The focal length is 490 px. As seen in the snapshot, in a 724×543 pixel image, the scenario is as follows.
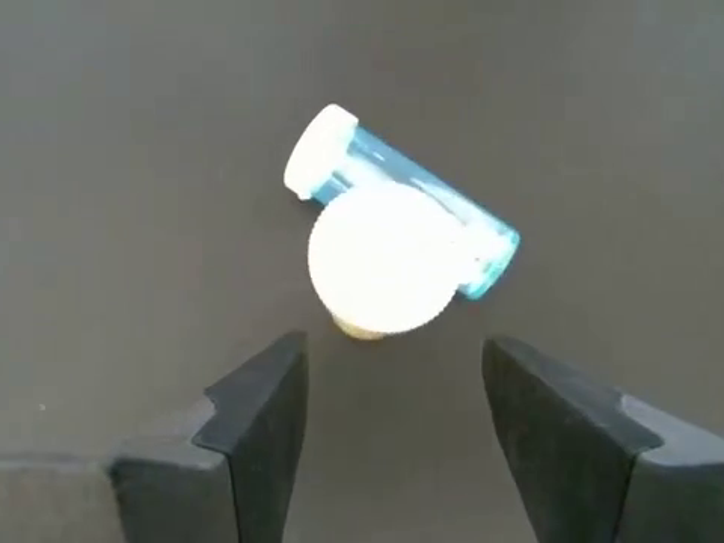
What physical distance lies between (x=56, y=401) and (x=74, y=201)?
6.0 centimetres

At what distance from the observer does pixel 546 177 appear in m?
0.156

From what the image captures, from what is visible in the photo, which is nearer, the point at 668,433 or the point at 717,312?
the point at 668,433

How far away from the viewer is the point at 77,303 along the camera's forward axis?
0.140 metres

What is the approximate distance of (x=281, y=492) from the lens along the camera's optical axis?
83mm

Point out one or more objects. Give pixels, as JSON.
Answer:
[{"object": "teal bottle", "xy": [426, 181]}]

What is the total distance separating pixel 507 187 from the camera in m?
0.154

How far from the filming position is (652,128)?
0.162m

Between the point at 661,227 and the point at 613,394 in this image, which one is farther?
the point at 661,227

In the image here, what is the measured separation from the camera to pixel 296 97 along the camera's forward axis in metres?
0.159

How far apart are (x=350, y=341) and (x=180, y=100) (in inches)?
3.75

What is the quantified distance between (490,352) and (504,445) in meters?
0.018

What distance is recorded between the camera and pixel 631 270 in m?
0.150

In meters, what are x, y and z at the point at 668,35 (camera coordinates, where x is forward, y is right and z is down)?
(0.170, 0.106, -0.082)

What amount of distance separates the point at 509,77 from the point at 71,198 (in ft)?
0.477

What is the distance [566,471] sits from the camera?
73 mm

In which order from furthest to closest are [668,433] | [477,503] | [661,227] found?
[661,227]
[477,503]
[668,433]

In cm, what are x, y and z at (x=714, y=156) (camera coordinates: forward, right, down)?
(16.0, 11.5, -3.8)
